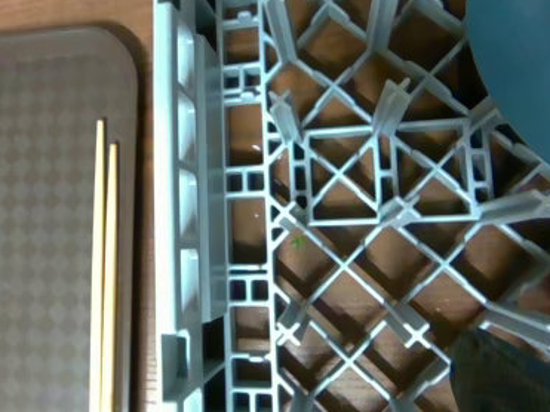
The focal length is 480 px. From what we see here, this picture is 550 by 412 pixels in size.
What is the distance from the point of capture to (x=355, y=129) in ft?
0.973

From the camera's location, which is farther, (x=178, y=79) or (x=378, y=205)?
(x=378, y=205)

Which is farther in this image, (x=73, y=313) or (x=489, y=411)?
(x=73, y=313)

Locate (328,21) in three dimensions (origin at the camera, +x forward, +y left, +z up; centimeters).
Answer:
(31.4, -3.3, 11.9)

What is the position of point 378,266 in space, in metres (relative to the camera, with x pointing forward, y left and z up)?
(0.301, -0.061, -0.036)

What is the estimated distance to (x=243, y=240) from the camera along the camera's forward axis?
1.015 ft

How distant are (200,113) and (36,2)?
198 millimetres

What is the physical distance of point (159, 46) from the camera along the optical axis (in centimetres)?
22.9

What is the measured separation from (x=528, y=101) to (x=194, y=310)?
177 millimetres

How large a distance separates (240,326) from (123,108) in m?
0.170

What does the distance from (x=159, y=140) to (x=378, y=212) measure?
13.7cm

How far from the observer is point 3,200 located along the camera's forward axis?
1.100 feet

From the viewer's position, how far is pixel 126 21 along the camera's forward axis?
34.0cm

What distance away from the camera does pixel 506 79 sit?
0.722 ft

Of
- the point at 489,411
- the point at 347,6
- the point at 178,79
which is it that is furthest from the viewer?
the point at 347,6

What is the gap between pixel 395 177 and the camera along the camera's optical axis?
0.959 ft

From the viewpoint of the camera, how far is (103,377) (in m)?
0.311

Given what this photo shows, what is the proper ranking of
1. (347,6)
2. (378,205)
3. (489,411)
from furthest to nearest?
(347,6) → (378,205) → (489,411)

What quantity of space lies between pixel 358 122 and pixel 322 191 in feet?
0.162

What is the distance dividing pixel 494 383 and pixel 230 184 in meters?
0.236

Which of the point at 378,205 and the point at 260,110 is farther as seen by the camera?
the point at 260,110

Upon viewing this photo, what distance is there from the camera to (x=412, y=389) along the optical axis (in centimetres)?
28.5

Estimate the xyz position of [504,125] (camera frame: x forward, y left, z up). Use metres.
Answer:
(0.290, -0.128, 0.046)
